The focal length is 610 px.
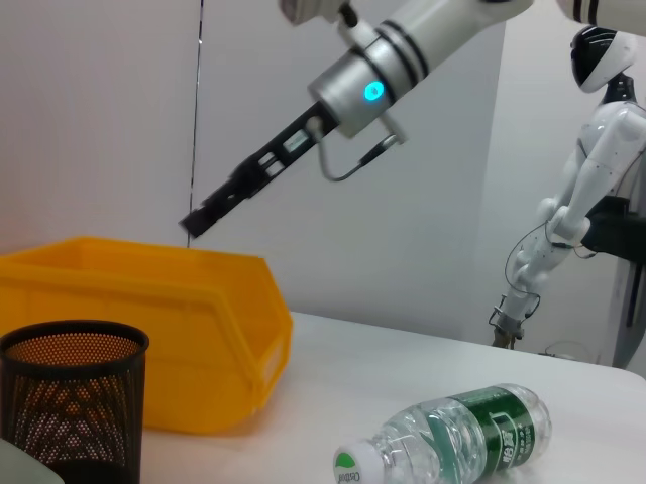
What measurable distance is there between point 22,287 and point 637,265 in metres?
1.90

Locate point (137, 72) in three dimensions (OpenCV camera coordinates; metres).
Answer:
(-0.204, -0.198, 0.710)

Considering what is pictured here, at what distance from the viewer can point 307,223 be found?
851mm

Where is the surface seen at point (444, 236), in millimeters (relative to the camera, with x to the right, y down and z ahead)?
(170, -11, 815)

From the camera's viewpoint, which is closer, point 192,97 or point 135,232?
point 135,232

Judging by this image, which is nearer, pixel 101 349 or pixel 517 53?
pixel 101 349

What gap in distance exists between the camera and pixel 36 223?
0.58 m

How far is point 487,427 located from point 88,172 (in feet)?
1.51

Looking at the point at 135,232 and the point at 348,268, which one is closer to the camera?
the point at 135,232

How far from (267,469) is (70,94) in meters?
0.40

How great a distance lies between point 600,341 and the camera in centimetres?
210.3

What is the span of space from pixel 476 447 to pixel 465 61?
20.90 inches

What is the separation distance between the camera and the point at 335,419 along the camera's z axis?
524 mm

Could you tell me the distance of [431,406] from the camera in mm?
428

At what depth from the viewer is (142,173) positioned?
2.451 feet

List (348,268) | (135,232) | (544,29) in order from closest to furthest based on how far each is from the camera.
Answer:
(135,232) < (348,268) < (544,29)

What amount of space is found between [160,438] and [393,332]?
383mm

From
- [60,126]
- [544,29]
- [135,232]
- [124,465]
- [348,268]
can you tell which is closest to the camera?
[124,465]

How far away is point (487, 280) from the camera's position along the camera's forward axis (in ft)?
8.00

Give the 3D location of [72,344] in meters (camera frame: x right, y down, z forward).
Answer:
(-0.154, 0.063, 0.393)

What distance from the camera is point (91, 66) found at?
625mm

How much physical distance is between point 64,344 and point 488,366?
1.523 feet

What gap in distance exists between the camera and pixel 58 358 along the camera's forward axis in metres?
0.39
